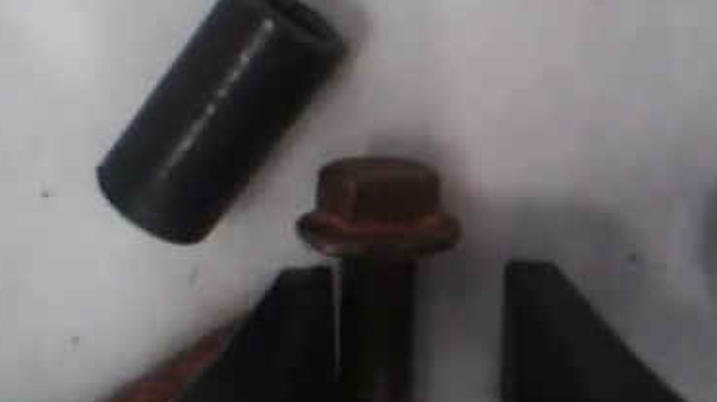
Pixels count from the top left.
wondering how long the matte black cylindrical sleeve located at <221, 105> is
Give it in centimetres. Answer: about 3.5 cm
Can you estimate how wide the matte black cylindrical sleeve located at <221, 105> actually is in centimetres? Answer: about 1.6 cm
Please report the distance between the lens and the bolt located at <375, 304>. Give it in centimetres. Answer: about 11.4 cm
